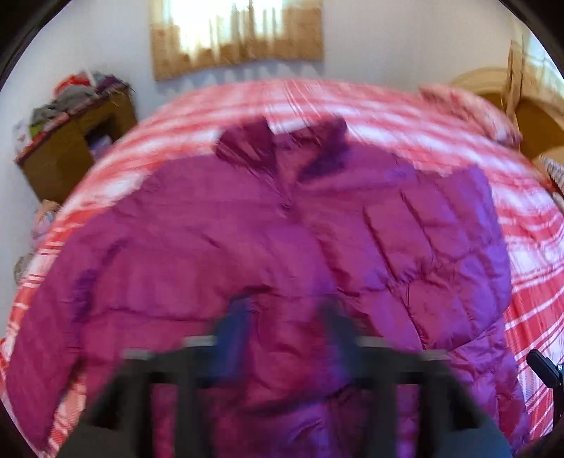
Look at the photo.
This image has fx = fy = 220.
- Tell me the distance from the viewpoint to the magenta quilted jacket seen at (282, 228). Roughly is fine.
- 20 cm
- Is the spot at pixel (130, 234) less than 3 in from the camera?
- no
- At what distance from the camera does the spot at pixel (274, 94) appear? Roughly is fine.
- 62 cm
